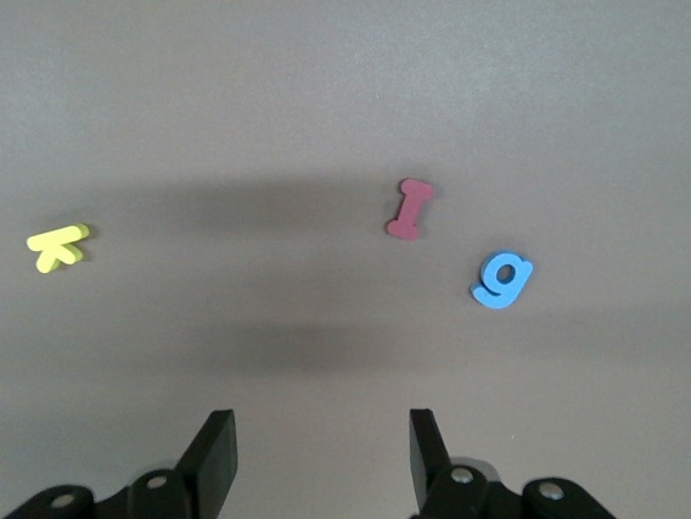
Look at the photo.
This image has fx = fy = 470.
Identify whichever of the spot at pixel (285, 487) and the spot at pixel (590, 199) lies farther from the camera. Answer in a sentence. Of the spot at pixel (285, 487) and the spot at pixel (590, 199), the one with the larger depth is the spot at pixel (285, 487).
Not the pixel distance, the real one: how far is the red letter located at (410, 207) from the spot at pixel (250, 277)? Answer in a sentence. A straight line from the red letter located at (410, 207) to the spot at pixel (250, 277) would be 10.0 cm long.
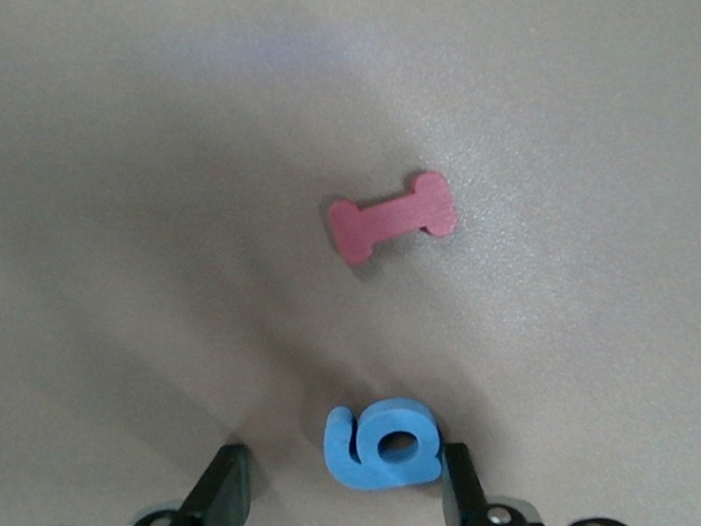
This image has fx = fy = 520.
Not the pixel distance, the real one: how far is the spot at pixel (353, 204) from the blue letter located at (382, 448)? Answer in a sentence. A straight line from the spot at pixel (353, 204) to the blue letter located at (382, 448) would be 6.9 cm long.
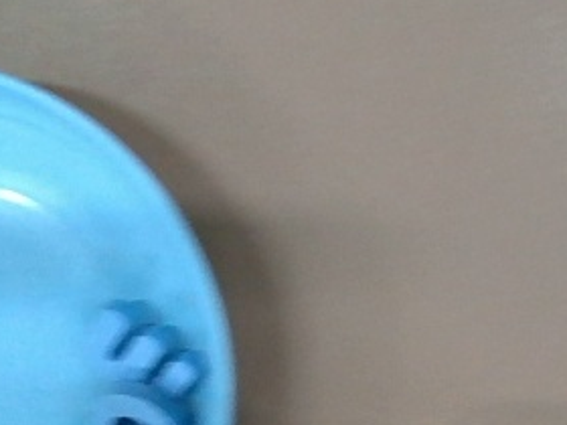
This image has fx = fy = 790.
Not the pixel distance, the real one: how far is the spot at pixel (487, 274) from the spot at pixel (448, 162)? Answer in a sentence. A straight line from the spot at pixel (487, 274) to the spot at pixel (448, 162) would be 3.8 cm long.
